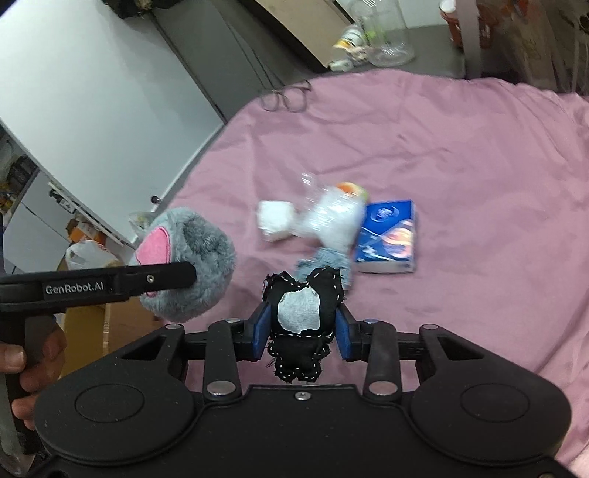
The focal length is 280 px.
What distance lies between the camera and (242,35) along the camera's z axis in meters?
0.550

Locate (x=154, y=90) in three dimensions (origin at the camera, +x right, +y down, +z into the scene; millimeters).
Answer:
(-758, -795, 1191)

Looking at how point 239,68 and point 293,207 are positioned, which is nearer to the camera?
point 293,207

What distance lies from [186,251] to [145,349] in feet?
0.382

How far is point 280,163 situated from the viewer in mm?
408

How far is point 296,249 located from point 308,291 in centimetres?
17.6

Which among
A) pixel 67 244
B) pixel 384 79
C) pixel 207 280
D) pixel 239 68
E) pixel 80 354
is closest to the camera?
pixel 207 280

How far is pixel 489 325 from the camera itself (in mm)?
170

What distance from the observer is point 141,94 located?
1140 mm

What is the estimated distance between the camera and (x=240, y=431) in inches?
1.71

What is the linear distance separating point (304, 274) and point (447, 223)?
0.489 feet

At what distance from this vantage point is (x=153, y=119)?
48.97 inches

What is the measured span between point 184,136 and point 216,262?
148.9 centimetres

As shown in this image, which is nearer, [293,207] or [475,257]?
[475,257]

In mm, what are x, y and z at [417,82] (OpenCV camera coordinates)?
(195, -251, 359)

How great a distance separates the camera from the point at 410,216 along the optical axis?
9.60 inches

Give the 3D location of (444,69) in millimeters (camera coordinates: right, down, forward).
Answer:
(314, -363, 441)

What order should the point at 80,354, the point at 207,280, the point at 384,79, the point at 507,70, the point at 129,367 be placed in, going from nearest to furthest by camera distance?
the point at 129,367 < the point at 207,280 < the point at 80,354 < the point at 384,79 < the point at 507,70

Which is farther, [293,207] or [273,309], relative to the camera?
[293,207]

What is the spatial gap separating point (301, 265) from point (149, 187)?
1.353 metres

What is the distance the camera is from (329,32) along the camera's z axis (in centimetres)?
66.1

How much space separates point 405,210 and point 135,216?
1296 millimetres

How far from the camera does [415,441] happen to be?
0.038 metres
